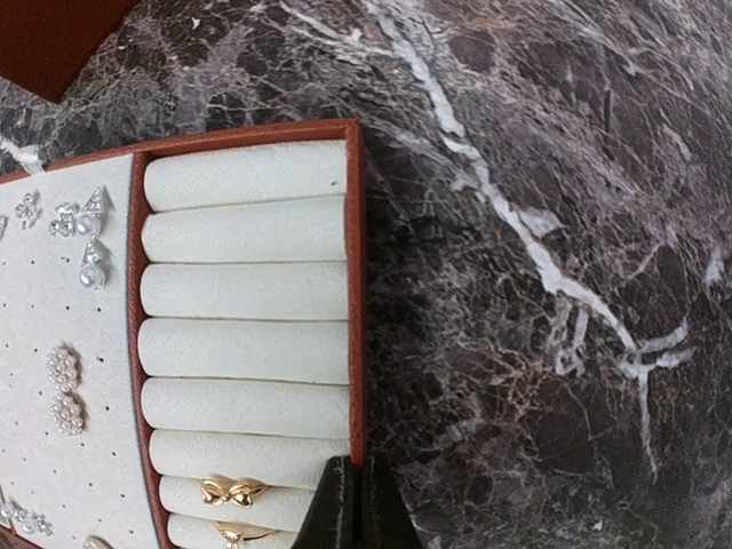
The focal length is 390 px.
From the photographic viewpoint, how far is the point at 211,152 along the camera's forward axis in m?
0.10

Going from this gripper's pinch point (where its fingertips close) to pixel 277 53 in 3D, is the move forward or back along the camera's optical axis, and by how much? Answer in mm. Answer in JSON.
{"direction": "forward", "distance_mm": 21}

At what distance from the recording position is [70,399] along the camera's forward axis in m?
0.09

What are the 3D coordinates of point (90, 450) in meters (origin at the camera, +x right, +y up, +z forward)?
(-0.081, -0.054, 0.093)

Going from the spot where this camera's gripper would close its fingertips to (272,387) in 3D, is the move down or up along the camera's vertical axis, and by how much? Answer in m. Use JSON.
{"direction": "up", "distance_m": 0.025}

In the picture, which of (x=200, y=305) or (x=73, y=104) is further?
(x=73, y=104)

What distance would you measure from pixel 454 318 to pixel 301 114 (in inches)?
3.01

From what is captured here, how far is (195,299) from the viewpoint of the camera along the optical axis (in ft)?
0.30

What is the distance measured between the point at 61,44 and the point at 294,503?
7.19 inches

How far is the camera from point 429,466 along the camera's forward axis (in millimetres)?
107

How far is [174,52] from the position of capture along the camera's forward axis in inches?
4.69

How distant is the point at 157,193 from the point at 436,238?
0.257ft

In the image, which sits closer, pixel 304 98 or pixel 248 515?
pixel 248 515

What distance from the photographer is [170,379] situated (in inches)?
3.67

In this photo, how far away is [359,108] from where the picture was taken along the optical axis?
0.11 metres

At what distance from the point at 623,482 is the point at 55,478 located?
196mm

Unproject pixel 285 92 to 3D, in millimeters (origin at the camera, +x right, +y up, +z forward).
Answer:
(-22, 58, 114)

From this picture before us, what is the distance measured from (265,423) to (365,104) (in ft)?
0.31

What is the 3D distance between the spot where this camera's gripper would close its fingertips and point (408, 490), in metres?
0.03

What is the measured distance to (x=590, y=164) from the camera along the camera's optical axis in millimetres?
105

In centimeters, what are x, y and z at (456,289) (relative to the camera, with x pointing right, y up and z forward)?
(2.9, -0.4, 10.8)

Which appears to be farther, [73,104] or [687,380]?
[73,104]

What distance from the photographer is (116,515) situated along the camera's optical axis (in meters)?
0.09

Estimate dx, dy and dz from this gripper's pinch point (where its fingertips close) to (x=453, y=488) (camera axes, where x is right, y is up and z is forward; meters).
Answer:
(0.030, -0.014, 0.013)

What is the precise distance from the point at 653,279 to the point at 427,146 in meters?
0.09
